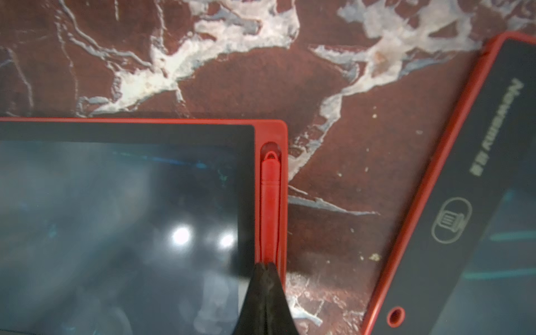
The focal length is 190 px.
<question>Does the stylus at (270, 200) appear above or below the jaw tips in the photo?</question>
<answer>above</answer>
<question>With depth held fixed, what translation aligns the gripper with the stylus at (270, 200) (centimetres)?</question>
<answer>0.3 cm to the right, then 3.2 cm up</answer>
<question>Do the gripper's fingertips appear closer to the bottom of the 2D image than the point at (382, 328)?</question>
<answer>no</answer>
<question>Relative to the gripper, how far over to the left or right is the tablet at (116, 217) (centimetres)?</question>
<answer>8.2 cm to the left</answer>
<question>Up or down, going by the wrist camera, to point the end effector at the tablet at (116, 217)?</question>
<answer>up</answer>
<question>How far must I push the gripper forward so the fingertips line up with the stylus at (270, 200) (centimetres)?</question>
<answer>1.2 cm</answer>
